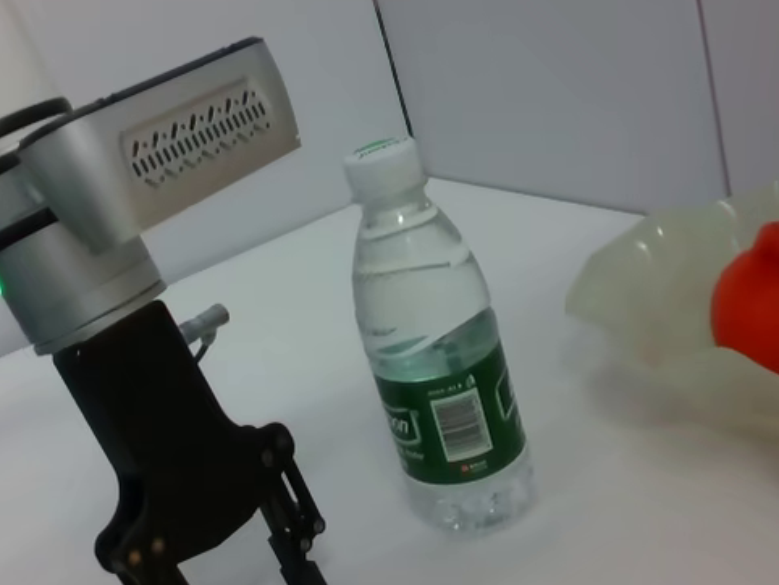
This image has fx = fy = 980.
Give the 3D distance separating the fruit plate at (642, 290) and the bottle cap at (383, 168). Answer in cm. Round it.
22 cm
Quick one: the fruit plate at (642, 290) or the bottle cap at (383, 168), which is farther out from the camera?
the fruit plate
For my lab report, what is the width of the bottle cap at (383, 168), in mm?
31 mm
